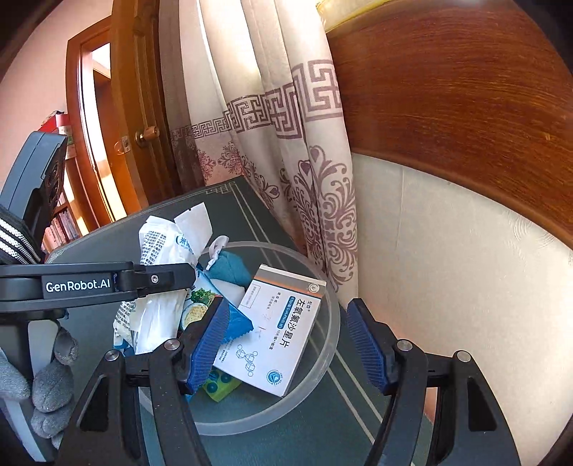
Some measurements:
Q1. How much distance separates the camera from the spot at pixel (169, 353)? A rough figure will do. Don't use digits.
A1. Six centimetres

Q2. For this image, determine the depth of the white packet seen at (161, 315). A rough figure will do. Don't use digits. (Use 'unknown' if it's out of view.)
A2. Fourteen centimetres

